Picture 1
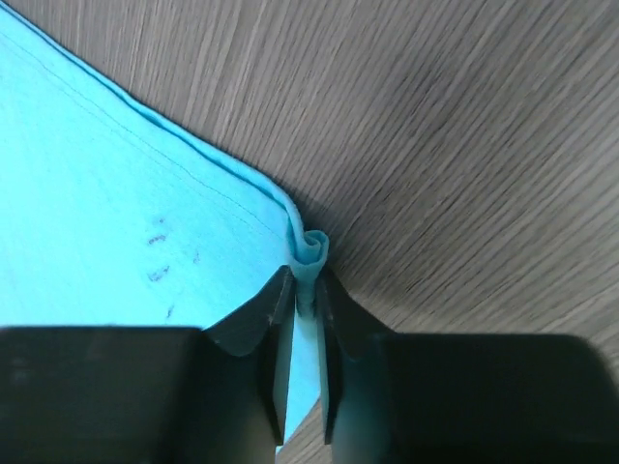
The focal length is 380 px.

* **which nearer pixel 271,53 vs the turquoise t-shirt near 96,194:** pixel 271,53
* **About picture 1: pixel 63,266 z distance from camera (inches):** 10.4
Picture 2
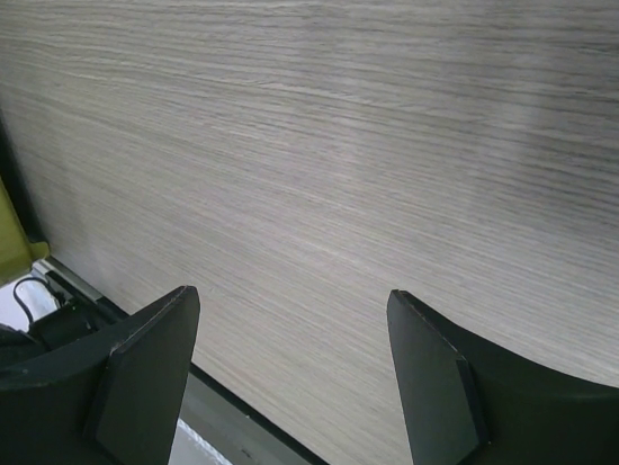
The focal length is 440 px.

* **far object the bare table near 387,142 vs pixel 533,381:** bare table near 387,142
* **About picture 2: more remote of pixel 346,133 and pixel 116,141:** pixel 116,141
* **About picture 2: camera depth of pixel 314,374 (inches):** 11.8
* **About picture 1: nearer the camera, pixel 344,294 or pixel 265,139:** pixel 344,294
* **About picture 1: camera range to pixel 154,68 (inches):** 6.3
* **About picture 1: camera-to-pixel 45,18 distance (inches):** 7.2
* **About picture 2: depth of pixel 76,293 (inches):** 21.7
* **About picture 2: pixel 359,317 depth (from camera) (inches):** 9.7
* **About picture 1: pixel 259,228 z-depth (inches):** 6.3
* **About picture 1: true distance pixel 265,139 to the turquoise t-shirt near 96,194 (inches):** 4.8
